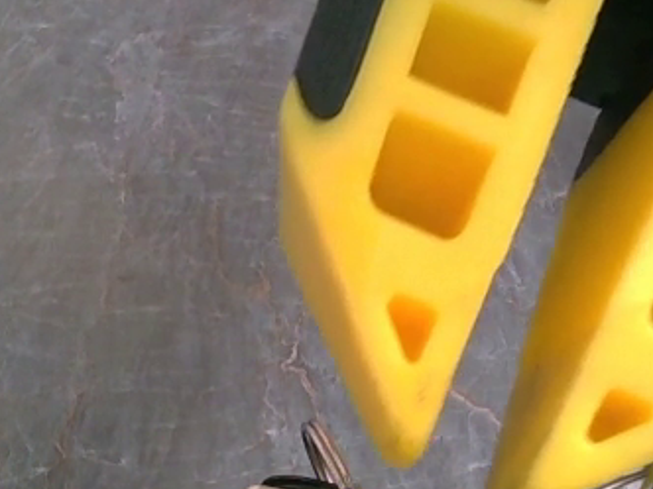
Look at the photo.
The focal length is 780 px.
the spot at (63,197) observed depth: 0.405 m
front-most of the spot at (301,370), the spot at (343,285): The spot at (343,285)
Distance (the spot at (219,480), the spot at (99,429)): 0.055 m
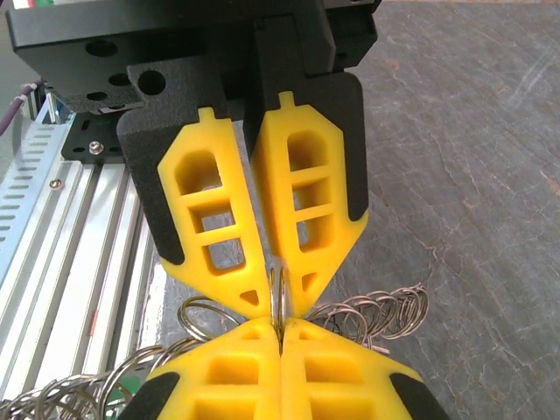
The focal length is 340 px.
the spot at (22,383) observed depth: 0.231 m
front-most of the spot at (294,388), the spot at (470,75): The spot at (294,388)
Distance (the spot at (294,388), the spot at (432,166)): 0.340 m
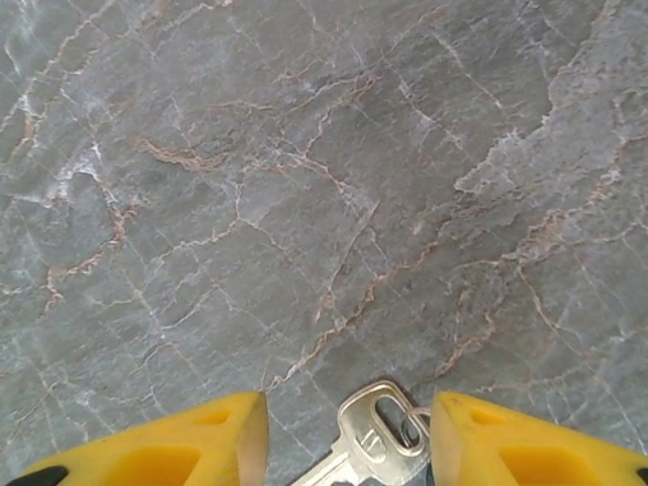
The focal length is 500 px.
the spot at (385,84) observed depth: 0.130 m
front-most of the spot at (54,193), the spot at (640,328): The spot at (640,328)
Distance (the spot at (640,328), the spot at (466,101)): 0.068 m
